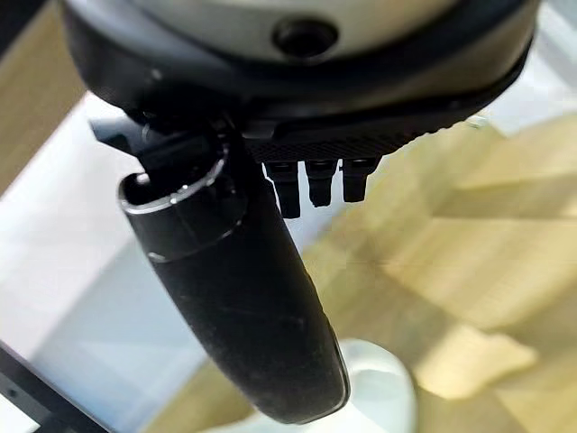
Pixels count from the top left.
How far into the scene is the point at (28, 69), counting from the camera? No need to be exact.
From where the picture was taken, the point at (28, 69) is about 21 centimeters away.
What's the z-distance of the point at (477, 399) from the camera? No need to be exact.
The point at (477, 399) appears at a camera distance of 13 centimeters.
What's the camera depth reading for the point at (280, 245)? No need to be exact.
The distance from the camera to the point at (280, 245) is 6 centimeters.
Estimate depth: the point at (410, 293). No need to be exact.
The point at (410, 293) has a depth from the camera of 23 centimeters.
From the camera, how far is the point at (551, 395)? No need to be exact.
From where the picture was taken, the point at (551, 395) is about 10 centimeters away.
